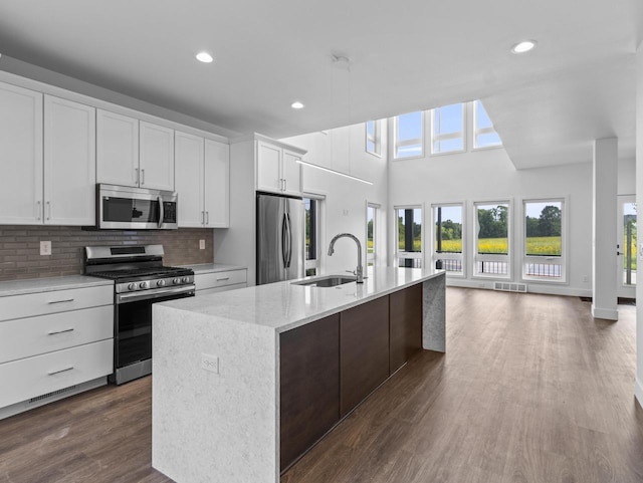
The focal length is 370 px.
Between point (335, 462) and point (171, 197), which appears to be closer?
point (335, 462)

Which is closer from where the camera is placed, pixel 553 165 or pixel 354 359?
pixel 354 359

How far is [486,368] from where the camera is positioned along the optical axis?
134 inches

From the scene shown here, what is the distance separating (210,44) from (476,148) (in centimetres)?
717

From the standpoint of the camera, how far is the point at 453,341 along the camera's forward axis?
13.9 ft

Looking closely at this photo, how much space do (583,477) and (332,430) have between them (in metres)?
1.32

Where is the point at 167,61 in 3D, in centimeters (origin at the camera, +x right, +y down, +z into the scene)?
(-125, -145, 301)

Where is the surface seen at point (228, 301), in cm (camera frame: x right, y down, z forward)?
(-53, 34, 210)

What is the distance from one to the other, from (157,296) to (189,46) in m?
2.06

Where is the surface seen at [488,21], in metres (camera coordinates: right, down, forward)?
(1.09, -1.43, 2.43)

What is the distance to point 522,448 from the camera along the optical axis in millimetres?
2119

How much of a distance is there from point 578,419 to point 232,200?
3.76 metres

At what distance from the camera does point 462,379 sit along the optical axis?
10.3 feet

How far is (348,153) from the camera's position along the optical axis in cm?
768

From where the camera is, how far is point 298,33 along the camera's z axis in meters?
2.60

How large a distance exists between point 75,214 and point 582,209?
836 cm

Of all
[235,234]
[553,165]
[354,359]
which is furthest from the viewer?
[553,165]

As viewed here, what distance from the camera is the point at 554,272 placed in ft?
25.3

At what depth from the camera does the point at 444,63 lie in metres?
3.02

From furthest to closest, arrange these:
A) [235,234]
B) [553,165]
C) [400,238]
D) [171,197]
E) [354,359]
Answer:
[400,238], [553,165], [235,234], [171,197], [354,359]

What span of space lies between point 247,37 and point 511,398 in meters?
3.27

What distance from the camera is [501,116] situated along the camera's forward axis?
15.0ft

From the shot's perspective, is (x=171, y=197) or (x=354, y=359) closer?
(x=354, y=359)
